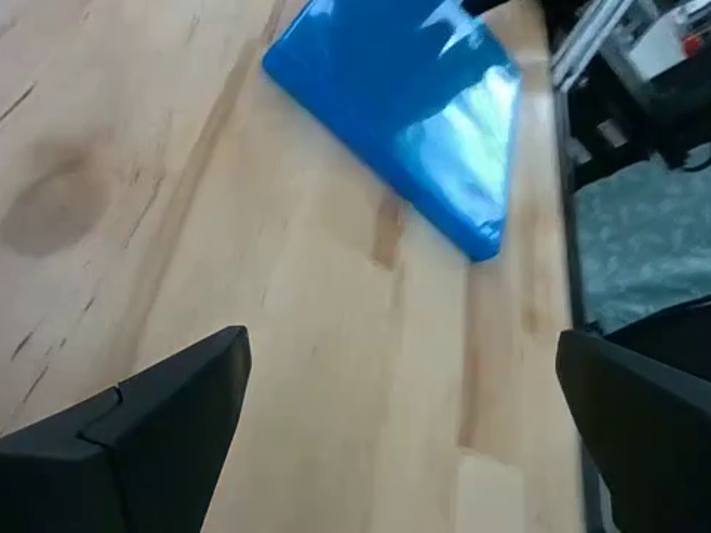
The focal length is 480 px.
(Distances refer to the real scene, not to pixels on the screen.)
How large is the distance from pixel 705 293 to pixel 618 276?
376 mm

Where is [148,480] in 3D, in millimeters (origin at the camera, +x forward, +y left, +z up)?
(67, 29, -30)

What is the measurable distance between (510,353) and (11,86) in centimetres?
22.0

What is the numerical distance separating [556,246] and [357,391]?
20.3cm

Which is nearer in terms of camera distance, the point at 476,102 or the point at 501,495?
the point at 501,495

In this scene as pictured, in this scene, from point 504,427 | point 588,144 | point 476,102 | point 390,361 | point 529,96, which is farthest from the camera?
point 588,144

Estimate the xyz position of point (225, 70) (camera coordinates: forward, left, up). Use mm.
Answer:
(175, 47, 71)

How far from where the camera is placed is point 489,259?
0.827 ft

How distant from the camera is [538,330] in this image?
0.263 m

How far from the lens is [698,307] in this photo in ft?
5.847

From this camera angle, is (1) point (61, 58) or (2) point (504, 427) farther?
(2) point (504, 427)

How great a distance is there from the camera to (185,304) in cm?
13.8

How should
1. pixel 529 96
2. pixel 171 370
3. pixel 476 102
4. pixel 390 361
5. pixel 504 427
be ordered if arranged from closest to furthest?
1. pixel 171 370
2. pixel 390 361
3. pixel 504 427
4. pixel 476 102
5. pixel 529 96

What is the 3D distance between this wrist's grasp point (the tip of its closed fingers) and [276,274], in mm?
68

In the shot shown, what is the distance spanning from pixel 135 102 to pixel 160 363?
0.097m

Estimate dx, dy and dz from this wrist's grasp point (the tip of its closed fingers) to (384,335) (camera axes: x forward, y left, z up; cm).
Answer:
(7.5, 0.2, -0.7)

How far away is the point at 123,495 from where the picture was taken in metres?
0.061

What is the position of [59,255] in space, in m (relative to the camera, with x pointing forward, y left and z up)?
(0.120, 0.073, 0.003)

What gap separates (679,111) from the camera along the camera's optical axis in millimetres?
565

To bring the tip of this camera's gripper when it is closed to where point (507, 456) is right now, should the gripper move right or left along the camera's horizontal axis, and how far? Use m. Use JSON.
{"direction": "right", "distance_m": 0.055}

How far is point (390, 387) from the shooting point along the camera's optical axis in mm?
178

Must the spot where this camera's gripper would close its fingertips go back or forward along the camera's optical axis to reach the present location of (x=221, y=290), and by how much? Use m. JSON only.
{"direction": "forward", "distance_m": 0.037}

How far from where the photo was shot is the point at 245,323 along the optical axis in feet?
0.486

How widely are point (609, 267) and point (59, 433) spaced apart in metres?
2.498

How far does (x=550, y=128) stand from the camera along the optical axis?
1.227 feet

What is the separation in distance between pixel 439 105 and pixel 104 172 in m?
0.168

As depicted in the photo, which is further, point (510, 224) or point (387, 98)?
point (510, 224)
